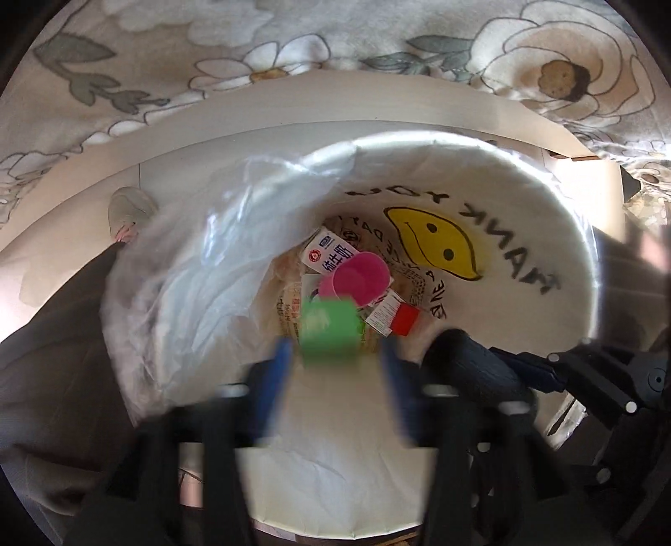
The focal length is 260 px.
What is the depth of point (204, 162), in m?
0.284
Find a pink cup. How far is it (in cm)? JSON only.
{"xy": [362, 277], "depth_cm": 29.5}
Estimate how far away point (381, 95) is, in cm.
26.3
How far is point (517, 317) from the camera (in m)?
0.168
